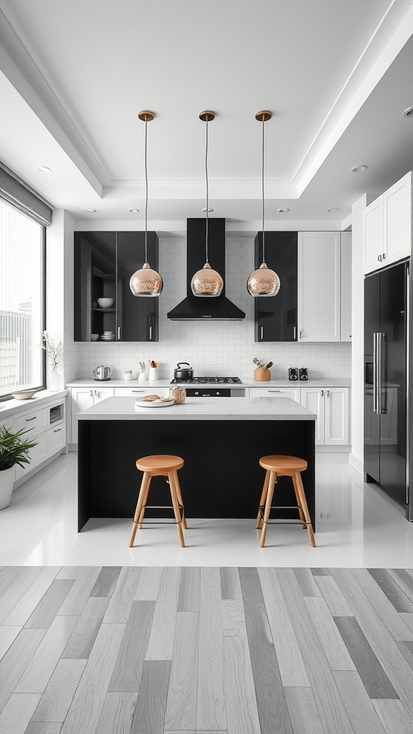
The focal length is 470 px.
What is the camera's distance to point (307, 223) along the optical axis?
581 centimetres

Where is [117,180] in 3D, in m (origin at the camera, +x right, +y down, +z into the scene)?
(-0.95, -1.99, 4.98)

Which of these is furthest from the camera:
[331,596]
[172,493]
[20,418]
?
[20,418]

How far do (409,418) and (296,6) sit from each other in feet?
8.75

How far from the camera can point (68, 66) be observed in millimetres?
2996

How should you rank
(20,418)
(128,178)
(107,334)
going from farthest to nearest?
(107,334)
(128,178)
(20,418)

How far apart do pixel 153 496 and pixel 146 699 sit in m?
1.87

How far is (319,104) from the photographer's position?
135 inches

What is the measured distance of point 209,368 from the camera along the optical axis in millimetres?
6266

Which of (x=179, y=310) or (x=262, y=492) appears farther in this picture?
(x=179, y=310)

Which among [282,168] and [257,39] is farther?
[282,168]

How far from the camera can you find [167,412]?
3180 mm

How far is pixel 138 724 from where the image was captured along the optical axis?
154 centimetres

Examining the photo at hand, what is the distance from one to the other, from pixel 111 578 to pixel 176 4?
3084 mm

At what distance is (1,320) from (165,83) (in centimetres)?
254

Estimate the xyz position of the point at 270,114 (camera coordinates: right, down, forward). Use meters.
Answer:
(0.49, -1.93, 3.57)

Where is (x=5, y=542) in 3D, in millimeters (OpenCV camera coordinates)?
(-1322, 1157, 3064)

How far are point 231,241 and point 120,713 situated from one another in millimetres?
5465

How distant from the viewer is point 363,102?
302 cm

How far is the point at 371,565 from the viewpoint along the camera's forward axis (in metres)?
2.71

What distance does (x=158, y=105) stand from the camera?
3451mm

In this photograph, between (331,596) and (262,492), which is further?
(262,492)

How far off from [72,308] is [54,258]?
645 mm
